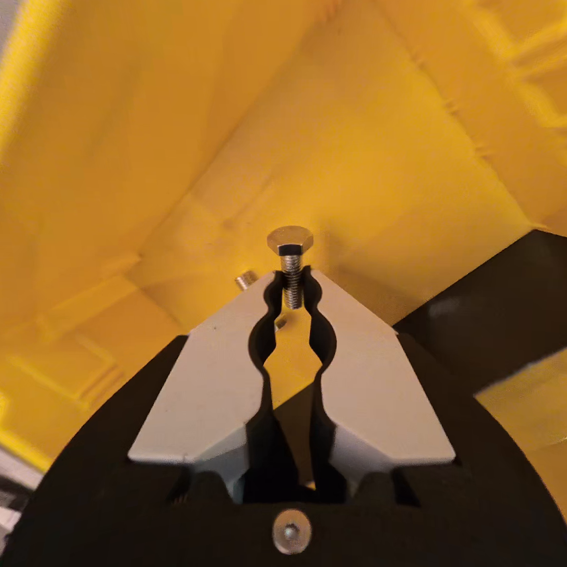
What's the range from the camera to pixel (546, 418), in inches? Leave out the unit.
7.3
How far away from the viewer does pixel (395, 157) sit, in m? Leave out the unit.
0.151
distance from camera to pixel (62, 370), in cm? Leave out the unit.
14.9
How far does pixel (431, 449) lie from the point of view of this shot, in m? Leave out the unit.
0.061
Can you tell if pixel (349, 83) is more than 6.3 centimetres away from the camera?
yes
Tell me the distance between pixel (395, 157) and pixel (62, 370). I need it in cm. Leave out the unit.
18.0
